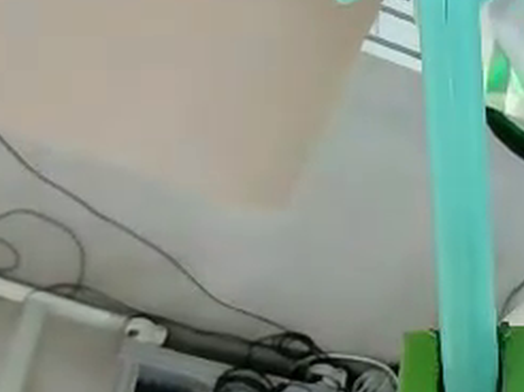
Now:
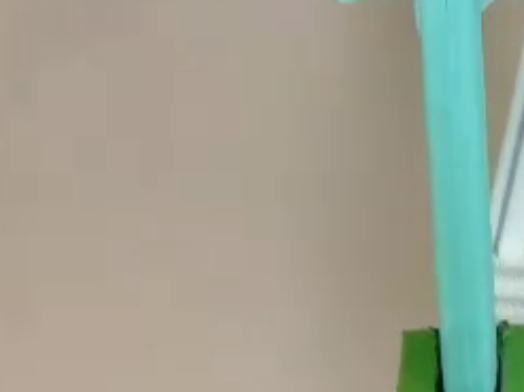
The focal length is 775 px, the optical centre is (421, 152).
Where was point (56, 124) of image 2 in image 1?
out of view
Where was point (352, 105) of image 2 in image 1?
out of view
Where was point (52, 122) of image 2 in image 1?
out of view
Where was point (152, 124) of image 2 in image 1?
out of view
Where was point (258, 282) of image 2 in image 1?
out of view
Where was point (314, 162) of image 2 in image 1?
out of view
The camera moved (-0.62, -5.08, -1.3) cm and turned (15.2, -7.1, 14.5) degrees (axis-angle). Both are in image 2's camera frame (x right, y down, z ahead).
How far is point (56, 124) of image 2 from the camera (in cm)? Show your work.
Match in image 1: out of view, so can't triangulate
Estimated depth ≈ 44.3 cm
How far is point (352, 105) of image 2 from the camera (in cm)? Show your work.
Match in image 1: out of view, so can't triangulate
Estimated depth ≈ 45.7 cm
